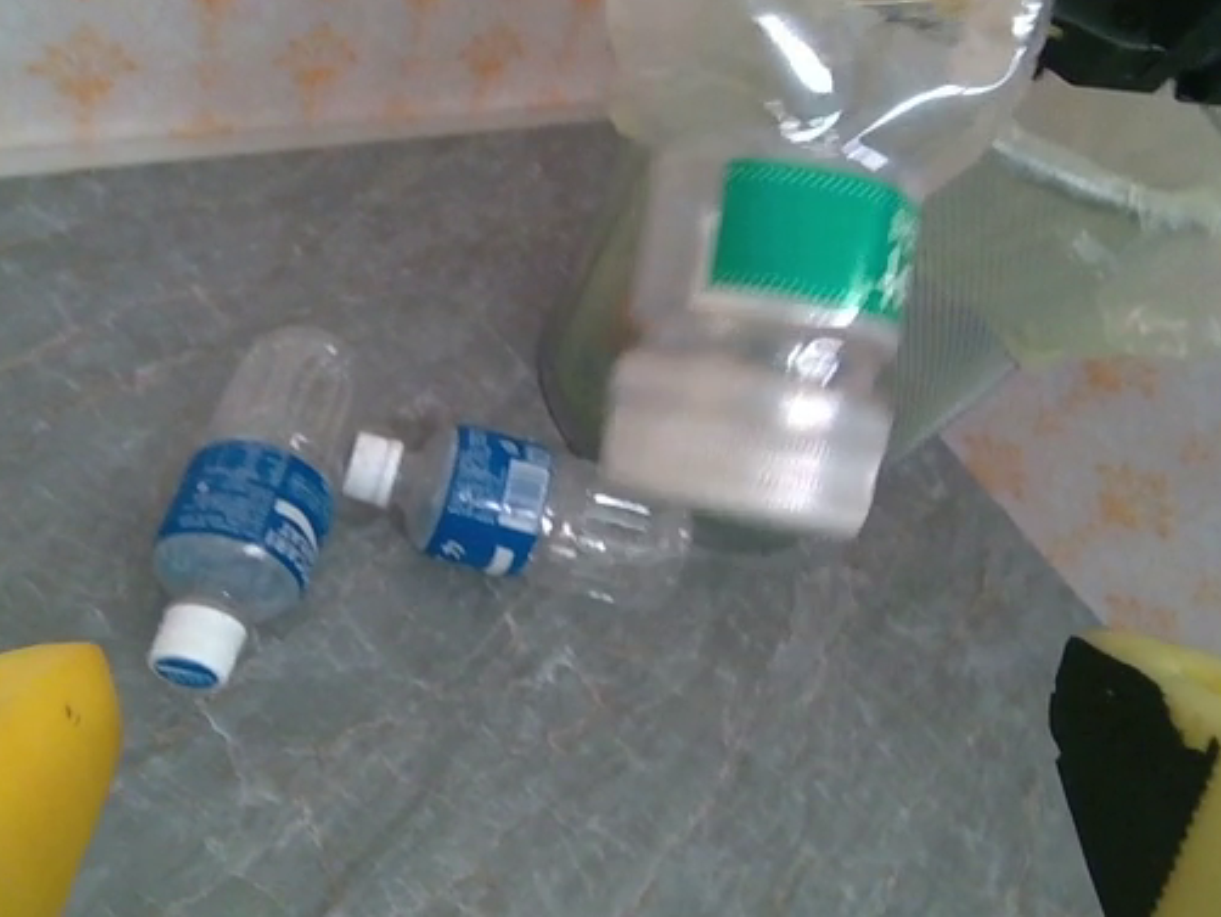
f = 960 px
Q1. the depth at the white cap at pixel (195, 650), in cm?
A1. approx. 34.8 centimeters

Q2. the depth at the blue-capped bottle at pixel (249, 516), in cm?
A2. approx. 37.1 centimeters

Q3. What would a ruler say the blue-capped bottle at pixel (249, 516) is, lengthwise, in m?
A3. approx. 0.164 meters

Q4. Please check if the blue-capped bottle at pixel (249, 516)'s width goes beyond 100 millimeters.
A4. no

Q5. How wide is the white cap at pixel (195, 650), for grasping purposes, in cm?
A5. approx. 2.9 centimeters

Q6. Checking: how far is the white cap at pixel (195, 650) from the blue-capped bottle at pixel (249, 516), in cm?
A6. approx. 5.2 centimeters

